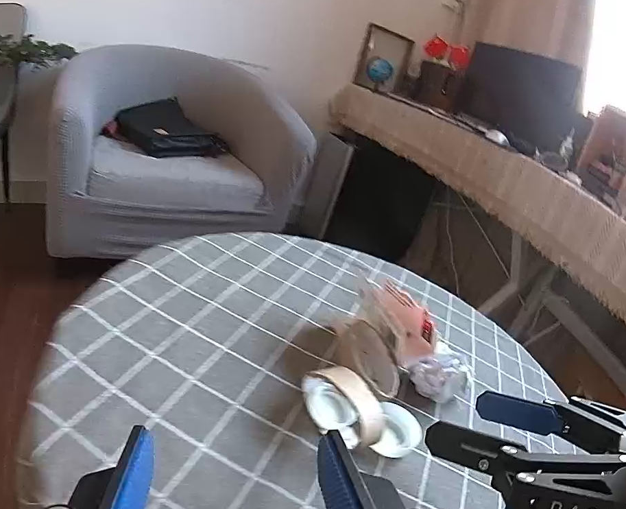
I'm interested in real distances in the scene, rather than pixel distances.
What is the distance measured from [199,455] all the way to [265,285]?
7.56 inches

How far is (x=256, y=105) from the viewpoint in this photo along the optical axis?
1.246 metres

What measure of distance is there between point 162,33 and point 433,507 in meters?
1.610

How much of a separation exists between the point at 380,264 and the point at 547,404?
31.1 cm

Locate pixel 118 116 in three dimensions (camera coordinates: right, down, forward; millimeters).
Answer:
(-604, -477, 1228)

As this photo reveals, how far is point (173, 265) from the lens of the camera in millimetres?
352

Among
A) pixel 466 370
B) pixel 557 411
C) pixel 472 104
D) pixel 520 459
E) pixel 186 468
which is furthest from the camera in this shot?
pixel 472 104

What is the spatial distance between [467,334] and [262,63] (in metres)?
1.449

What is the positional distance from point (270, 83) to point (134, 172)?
0.855 metres

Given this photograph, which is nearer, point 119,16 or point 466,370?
point 466,370

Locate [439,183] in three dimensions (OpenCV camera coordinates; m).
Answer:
(0.565, -0.327, 1.812)

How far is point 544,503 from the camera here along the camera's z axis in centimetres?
12.1

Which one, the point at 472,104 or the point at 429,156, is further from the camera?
the point at 472,104

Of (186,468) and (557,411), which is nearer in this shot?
(186,468)

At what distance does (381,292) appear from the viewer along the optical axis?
343 mm

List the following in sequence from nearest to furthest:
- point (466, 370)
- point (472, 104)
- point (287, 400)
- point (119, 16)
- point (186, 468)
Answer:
point (186, 468) → point (287, 400) → point (466, 370) → point (119, 16) → point (472, 104)

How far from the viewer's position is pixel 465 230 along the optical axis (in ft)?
5.428

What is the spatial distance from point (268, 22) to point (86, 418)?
1635mm

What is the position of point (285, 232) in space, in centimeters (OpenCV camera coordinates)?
(-11.8, -9.8, 185.0)

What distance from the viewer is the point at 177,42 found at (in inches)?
54.53

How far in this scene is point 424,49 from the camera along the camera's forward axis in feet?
5.743

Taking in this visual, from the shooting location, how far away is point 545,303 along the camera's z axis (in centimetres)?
115.0

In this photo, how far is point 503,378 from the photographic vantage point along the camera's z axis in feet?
1.237
